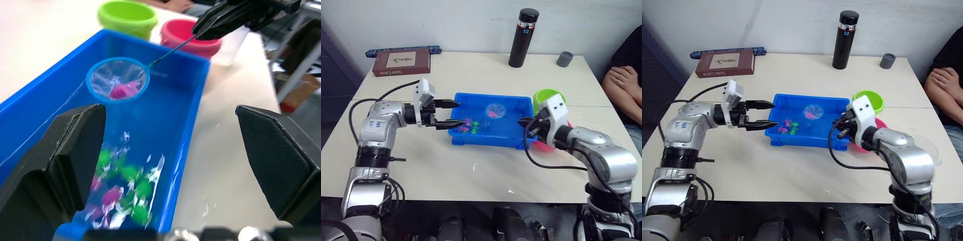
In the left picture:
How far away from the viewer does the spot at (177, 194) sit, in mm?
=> Estimated at 169 mm.
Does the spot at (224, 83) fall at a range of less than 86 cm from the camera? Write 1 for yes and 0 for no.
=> 1
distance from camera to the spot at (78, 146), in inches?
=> I'd say 2.5 in.
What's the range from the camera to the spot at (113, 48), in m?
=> It's about 0.358 m away.
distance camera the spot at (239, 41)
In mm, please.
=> The camera is 450 mm from the spot at (239, 41).
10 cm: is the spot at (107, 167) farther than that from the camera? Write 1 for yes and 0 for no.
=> 1
